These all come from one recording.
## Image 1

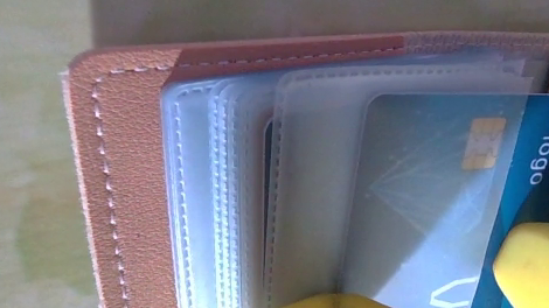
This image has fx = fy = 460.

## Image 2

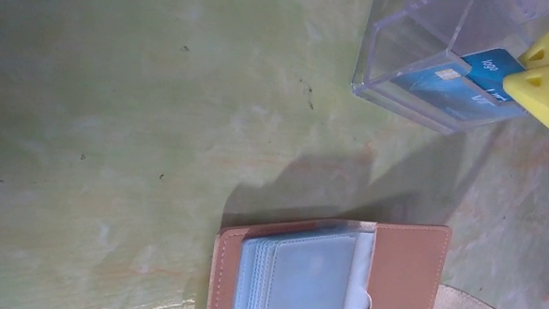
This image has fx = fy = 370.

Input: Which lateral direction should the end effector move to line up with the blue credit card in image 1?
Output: Right.
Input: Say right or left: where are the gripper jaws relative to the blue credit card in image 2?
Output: Left.
